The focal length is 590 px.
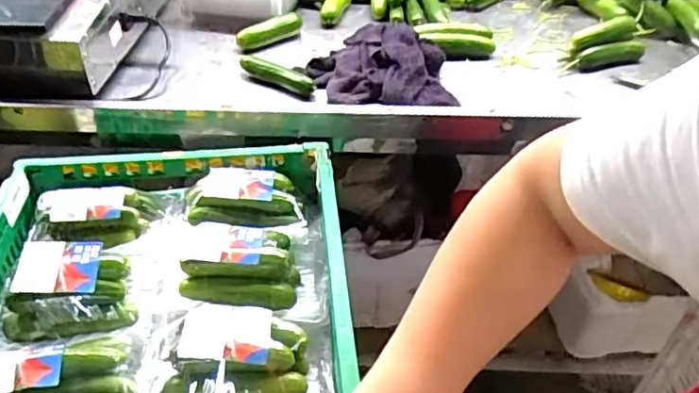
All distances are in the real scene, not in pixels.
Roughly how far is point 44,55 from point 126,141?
0.164 m

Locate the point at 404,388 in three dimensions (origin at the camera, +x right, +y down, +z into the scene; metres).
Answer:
(0.033, 0.116, 0.354)

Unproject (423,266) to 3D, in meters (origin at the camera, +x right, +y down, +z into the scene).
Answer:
(0.139, 0.133, 1.122)

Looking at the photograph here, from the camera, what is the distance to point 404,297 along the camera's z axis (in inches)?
46.85

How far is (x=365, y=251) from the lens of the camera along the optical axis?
1.057 meters

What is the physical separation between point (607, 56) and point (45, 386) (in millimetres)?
866

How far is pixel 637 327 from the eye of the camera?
117.3 centimetres

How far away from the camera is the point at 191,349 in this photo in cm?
51.7

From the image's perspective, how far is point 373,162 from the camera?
3.583 feet

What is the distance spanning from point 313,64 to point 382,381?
1.981 ft

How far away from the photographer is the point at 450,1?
1.101 metres

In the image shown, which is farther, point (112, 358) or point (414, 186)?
point (414, 186)

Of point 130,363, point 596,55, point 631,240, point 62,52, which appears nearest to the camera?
point 631,240

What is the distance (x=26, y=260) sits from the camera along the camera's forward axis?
594 mm

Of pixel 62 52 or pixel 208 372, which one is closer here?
pixel 208 372

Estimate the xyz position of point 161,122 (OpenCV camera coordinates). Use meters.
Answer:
(-0.280, -0.110, 0.862)

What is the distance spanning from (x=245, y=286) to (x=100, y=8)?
0.557 meters

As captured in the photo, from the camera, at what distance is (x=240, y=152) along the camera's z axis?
29.50 inches

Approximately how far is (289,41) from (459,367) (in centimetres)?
72.0

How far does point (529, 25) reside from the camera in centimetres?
105.1

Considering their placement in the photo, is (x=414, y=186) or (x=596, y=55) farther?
(x=414, y=186)

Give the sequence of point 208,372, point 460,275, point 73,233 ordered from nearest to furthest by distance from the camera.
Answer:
1. point 460,275
2. point 208,372
3. point 73,233

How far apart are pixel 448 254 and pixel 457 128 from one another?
0.417 meters
